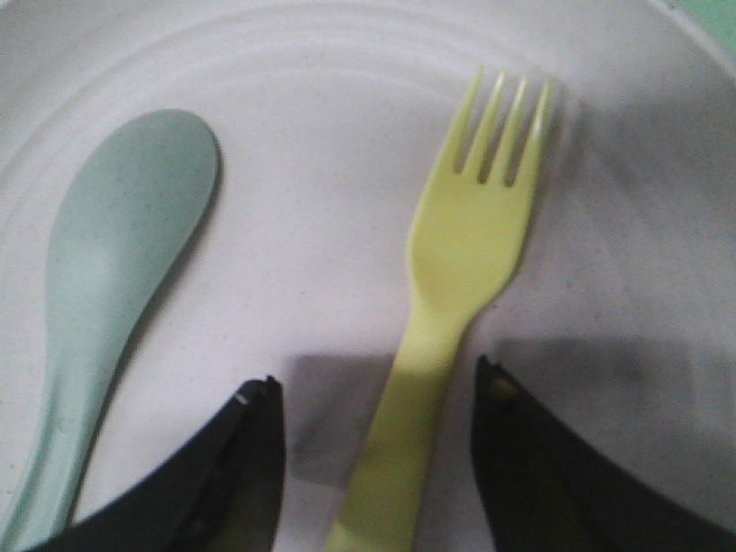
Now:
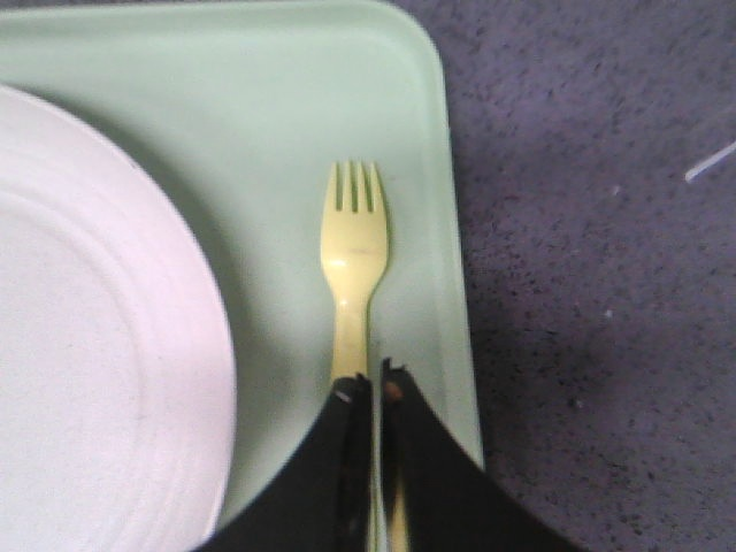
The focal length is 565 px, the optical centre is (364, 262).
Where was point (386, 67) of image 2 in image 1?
out of view
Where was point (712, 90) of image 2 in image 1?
out of view
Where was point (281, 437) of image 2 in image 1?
out of view
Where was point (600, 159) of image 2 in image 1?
out of view
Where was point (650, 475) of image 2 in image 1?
out of view
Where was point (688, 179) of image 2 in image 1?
out of view
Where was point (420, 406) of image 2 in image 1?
on the gripper
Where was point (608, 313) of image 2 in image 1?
out of view
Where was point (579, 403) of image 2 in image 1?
out of view
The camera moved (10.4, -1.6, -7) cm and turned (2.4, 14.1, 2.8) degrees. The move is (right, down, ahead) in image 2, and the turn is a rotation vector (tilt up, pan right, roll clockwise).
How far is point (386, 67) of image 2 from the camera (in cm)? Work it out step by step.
Same point in image 1: out of view, so can't triangulate
Depth ≈ 23.7 cm
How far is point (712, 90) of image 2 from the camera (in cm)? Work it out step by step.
Same point in image 1: out of view, so can't triangulate
Depth ≈ 24.9 cm
